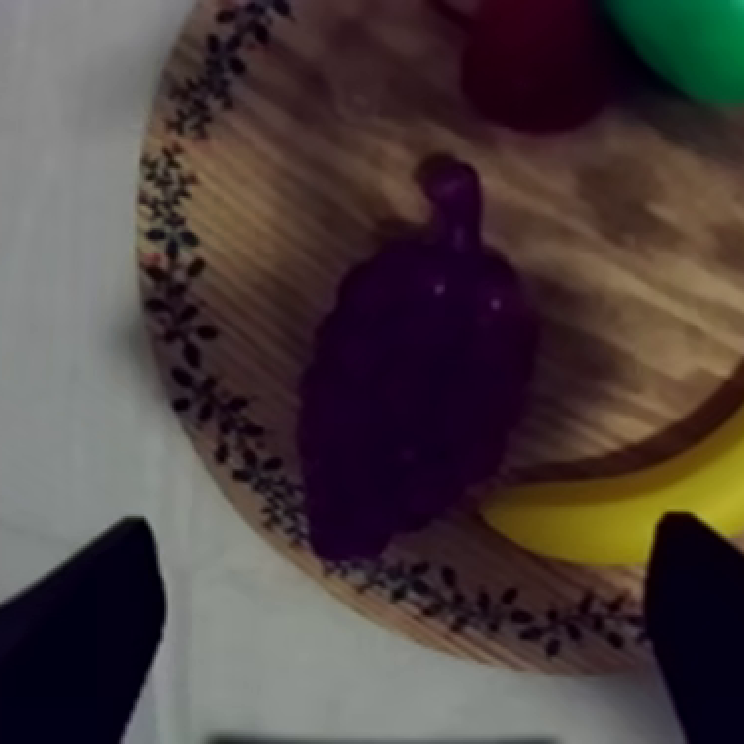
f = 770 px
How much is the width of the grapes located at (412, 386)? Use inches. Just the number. 2.4
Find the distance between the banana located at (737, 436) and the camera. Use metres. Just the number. 0.221
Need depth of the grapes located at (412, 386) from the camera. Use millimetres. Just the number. 209
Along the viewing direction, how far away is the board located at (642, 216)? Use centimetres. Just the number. 23.5
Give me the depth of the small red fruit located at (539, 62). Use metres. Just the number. 0.194
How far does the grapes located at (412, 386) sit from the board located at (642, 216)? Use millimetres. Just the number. 94
